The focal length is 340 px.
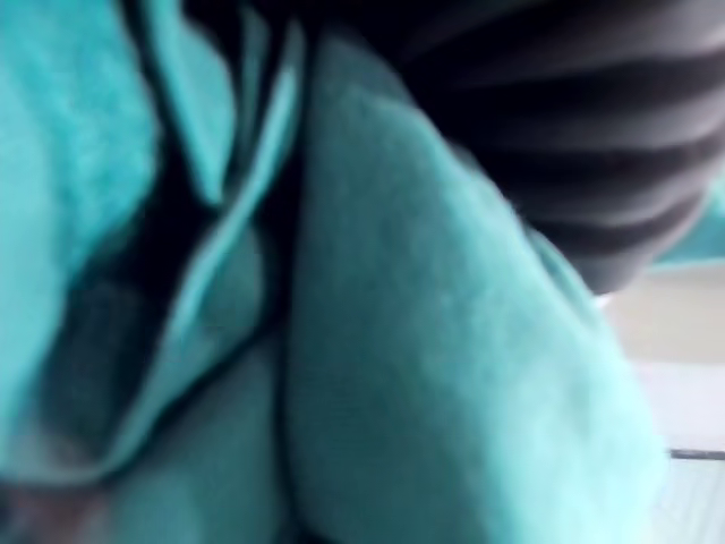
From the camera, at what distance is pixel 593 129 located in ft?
0.208

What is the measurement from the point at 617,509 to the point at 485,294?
41 millimetres

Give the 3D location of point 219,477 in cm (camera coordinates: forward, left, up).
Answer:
(4.2, 1.9, -2.4)

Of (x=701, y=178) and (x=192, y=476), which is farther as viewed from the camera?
(x=701, y=178)

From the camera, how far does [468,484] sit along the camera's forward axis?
43 millimetres

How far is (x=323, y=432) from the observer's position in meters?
0.044

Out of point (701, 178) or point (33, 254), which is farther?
point (701, 178)

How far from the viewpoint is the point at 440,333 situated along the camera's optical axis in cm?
4.5

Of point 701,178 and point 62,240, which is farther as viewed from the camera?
point 701,178

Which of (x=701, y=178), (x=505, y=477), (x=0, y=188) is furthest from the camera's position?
(x=701, y=178)

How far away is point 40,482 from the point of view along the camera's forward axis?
3.0 centimetres

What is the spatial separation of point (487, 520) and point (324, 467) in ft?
0.071

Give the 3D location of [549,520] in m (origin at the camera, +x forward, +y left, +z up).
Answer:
(0.046, -0.024, -0.033)

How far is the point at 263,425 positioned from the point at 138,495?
0.59 inches

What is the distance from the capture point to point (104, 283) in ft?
0.137

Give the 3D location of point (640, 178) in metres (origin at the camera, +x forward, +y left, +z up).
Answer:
(0.068, -0.054, 0.021)

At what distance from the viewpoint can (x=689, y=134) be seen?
0.214ft

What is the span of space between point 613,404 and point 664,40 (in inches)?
2.27

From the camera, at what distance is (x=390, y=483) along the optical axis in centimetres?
4.3

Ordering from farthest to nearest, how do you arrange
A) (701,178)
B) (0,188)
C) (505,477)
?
(701,178)
(505,477)
(0,188)

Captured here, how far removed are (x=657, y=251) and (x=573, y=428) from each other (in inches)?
2.12

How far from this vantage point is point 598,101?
6.1 cm
